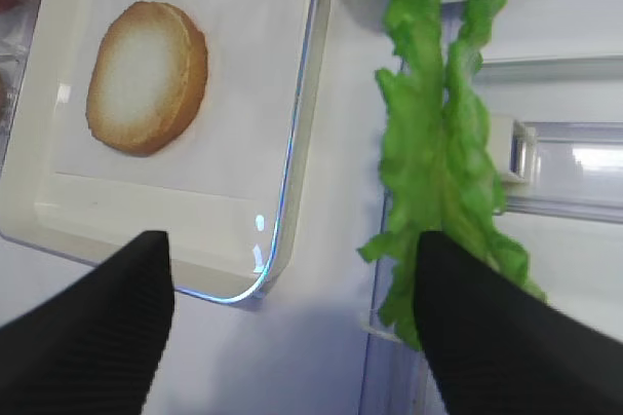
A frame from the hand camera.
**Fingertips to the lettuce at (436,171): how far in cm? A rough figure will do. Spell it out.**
Four centimetres.

